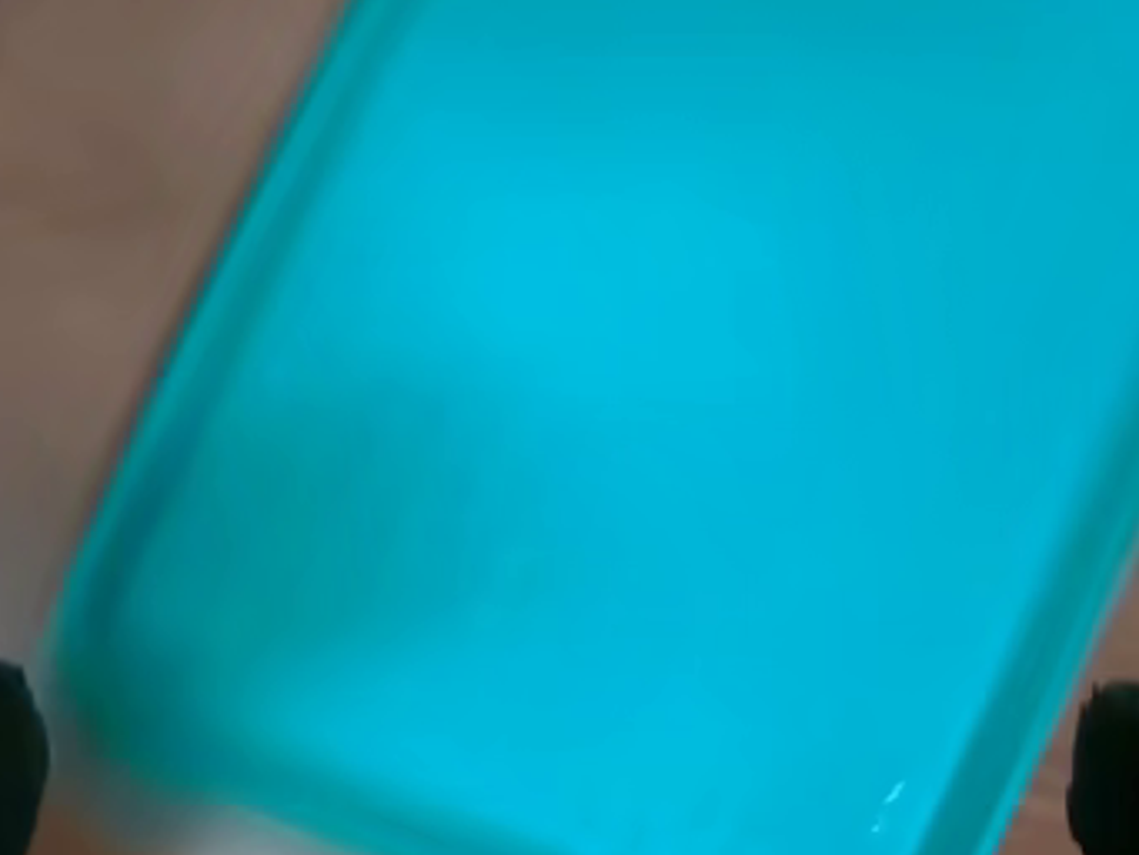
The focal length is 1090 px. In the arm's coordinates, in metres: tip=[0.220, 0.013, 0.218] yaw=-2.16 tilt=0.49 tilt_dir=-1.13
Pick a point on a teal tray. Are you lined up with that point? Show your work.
Teal tray: pixel (659, 449)
Where the gripper would land: (353, 429)
Error right in the picture ≈ 0.092 m
Error up in the picture ≈ -0.008 m
Picture right, in the arm's axes = (cos(yaw), sin(yaw)) = (cos(-2.16), sin(-2.16)) = (-0.556, -0.831)
Picture up, in the arm's axes = (-sin(yaw), cos(yaw)) = (0.831, -0.556)
Move = error right * picture right + error up * picture up = 0.092 * (-0.556, -0.831) + (-0.008) * (0.831, -0.556) = (-0.058, -0.072) m
Goal = tip + move = (0.220, 0.013) + (-0.058, -0.072) = (0.162, -0.059) m
Length of the move = sqrt((-0.058)^2 + (-0.072)^2) = 0.092 m
Lined up (within 0.02 m)? 0.092 >= 0.02, so no
